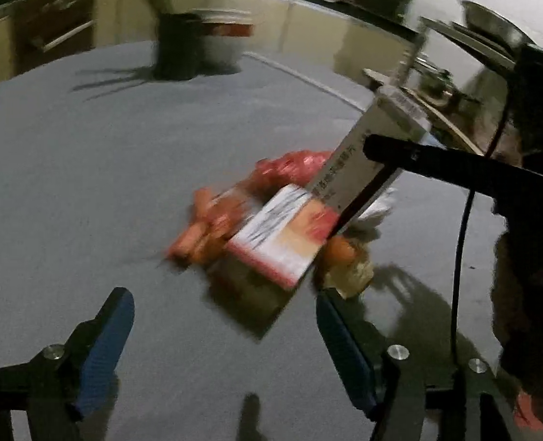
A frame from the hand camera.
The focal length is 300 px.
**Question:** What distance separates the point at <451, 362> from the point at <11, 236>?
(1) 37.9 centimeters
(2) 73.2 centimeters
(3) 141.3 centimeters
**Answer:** 1

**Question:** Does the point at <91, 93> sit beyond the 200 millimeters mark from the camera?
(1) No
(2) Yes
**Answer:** 2

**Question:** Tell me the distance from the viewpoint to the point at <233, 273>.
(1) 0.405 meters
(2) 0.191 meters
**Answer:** 2

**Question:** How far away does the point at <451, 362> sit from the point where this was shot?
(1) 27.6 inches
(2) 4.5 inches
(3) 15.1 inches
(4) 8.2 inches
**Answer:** 4

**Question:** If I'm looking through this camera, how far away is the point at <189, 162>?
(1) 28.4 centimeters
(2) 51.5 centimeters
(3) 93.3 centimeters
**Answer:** 1

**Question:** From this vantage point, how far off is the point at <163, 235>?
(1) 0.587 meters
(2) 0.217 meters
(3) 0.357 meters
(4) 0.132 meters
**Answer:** 2

